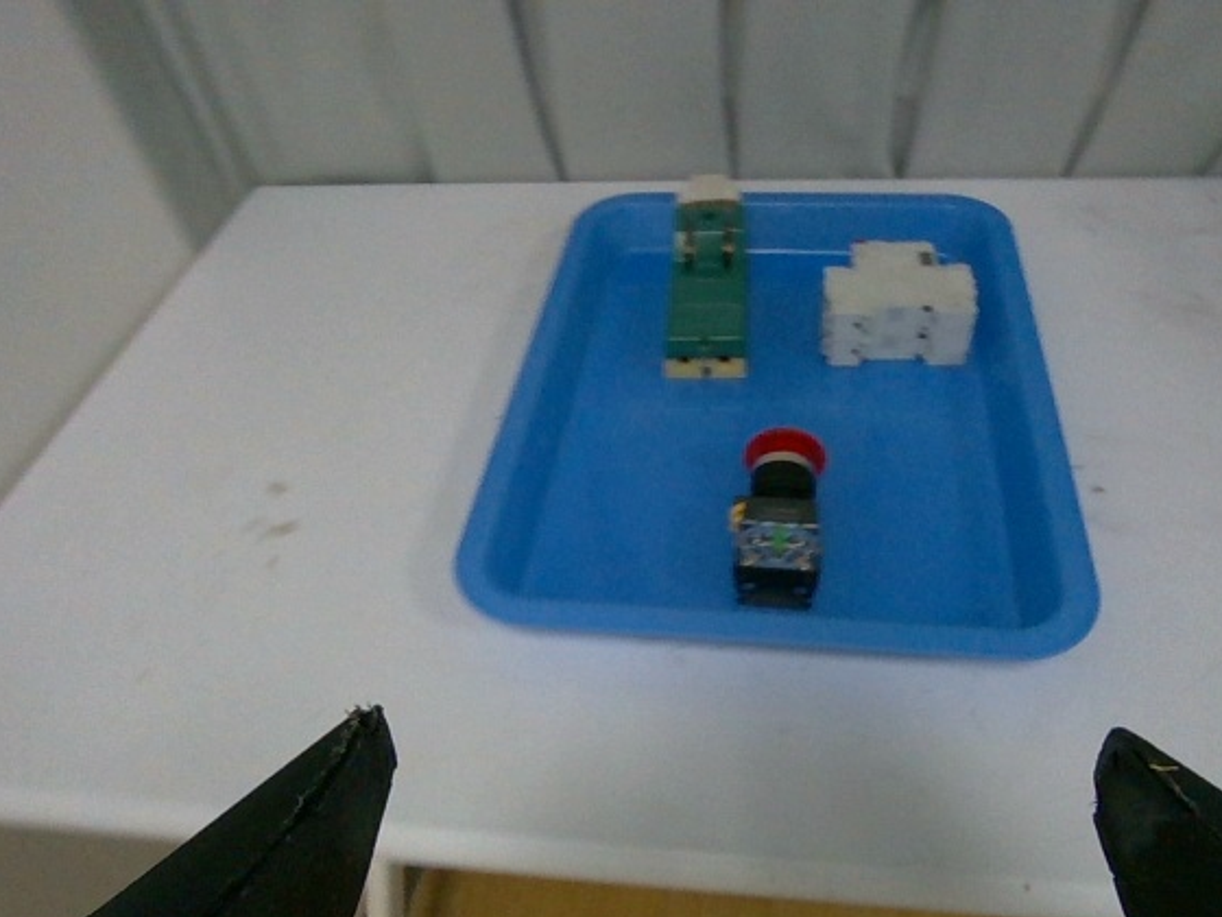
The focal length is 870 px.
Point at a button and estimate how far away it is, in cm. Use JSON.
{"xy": [784, 511], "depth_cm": 37.8}
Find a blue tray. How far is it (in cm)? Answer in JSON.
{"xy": [544, 549], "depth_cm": 42.0}
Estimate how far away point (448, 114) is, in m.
0.577
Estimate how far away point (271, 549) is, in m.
0.434
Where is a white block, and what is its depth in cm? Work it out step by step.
Position in the image: (897, 311)
Edges: (823, 303), (976, 303)
Apparent span = 976 - 823 = 153 px
Actual span ≈ 7.9 cm
Distance from the camera = focal length * actual span / apparent span = 870 * 7.9 / 153 = 44.9 cm
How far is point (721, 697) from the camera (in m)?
0.357
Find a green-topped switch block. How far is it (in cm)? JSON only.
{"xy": [708, 306], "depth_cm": 49.0}
